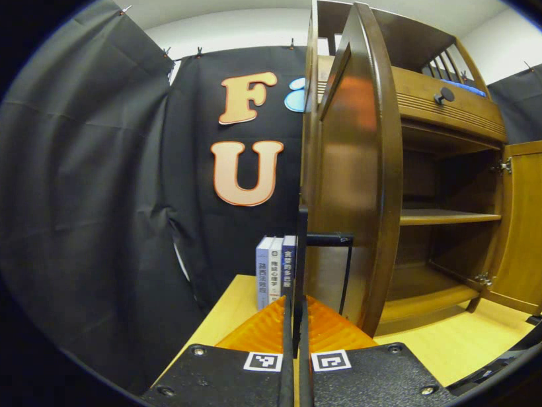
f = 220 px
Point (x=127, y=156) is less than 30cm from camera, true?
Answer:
nope
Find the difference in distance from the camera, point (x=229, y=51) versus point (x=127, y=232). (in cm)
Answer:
16.5
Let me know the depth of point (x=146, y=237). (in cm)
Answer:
75.0
